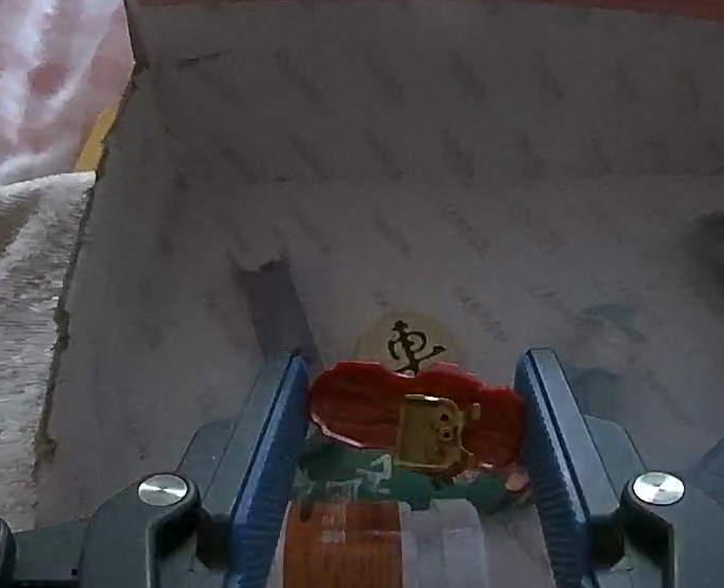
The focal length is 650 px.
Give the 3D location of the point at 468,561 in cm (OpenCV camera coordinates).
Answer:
(2.0, 5.4, 12.1)

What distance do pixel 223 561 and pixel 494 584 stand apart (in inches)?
3.95

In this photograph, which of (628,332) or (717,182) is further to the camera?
(717,182)

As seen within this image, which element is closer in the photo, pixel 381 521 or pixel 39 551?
pixel 39 551

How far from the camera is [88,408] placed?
144mm

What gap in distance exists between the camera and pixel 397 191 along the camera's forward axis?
8.81 inches

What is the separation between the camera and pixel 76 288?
0.142 metres

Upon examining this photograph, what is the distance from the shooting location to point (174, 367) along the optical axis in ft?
0.614

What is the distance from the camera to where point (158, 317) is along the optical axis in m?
0.195

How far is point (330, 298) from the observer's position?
0.200 m

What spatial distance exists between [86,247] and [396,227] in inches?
4.12

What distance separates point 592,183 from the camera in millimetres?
226

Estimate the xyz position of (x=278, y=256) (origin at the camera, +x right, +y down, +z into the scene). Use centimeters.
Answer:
(-2.7, -1.2, 20.9)

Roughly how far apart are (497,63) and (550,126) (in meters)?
0.036

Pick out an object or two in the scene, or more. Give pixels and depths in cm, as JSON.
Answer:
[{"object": "orange label", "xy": [356, 578], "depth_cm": 11.8}, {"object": "gold clasp", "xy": [416, 417], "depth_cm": 11.5}]

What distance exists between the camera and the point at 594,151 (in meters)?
0.219

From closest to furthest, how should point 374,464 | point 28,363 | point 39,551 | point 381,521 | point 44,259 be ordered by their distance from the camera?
point 39,551 < point 381,521 < point 374,464 < point 28,363 < point 44,259
